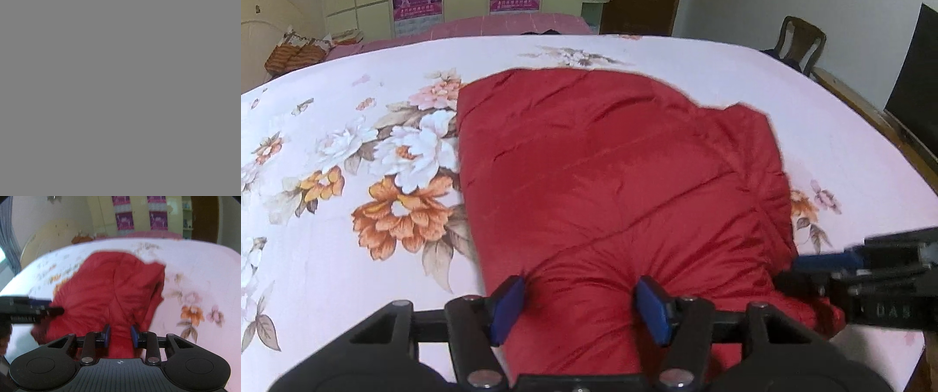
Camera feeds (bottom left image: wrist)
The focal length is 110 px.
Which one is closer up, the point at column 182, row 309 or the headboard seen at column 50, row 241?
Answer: The point at column 182, row 309 is nearer.
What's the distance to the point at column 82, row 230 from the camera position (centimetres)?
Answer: That's 183.8 centimetres.
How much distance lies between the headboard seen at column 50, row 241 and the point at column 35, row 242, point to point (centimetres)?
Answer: 24.3 centimetres or so.
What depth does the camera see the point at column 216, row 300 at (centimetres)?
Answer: 19.1 centimetres from the camera.
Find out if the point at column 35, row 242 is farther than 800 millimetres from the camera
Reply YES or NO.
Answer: YES
